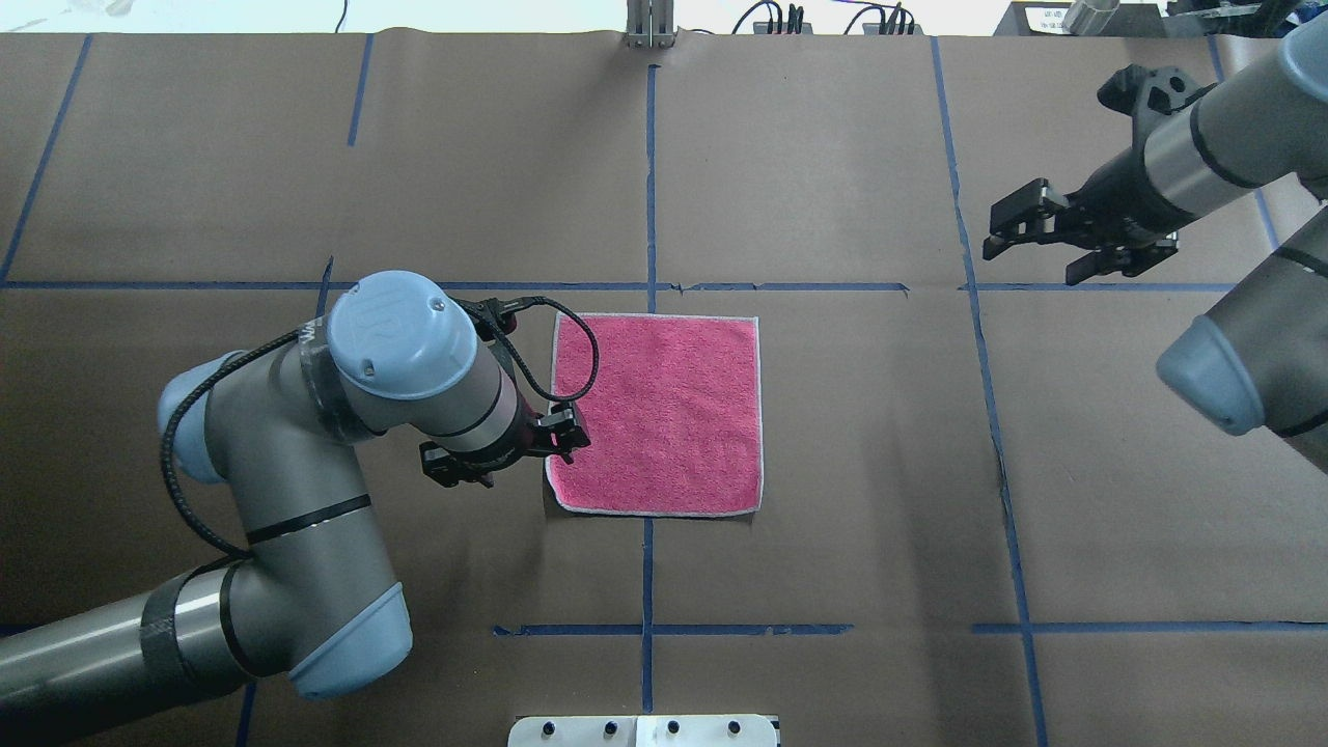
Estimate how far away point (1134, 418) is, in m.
0.84
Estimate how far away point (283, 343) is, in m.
0.46
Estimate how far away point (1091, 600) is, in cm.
77.0
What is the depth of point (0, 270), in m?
0.90
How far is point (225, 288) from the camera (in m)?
0.89
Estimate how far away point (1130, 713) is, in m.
0.73
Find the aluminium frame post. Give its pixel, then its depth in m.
(649, 22), 0.989 m
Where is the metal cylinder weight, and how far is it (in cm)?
(1084, 18), 107.9 cm
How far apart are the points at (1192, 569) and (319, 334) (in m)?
0.88
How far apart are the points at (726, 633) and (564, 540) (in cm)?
19.8
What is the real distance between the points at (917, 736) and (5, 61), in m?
1.45
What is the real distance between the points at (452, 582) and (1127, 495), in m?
0.74
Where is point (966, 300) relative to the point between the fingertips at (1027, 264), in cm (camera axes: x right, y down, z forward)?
1.7, 1.7, 18.6
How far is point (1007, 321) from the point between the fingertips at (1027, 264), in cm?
19.4
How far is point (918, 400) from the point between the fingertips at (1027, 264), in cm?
20.7
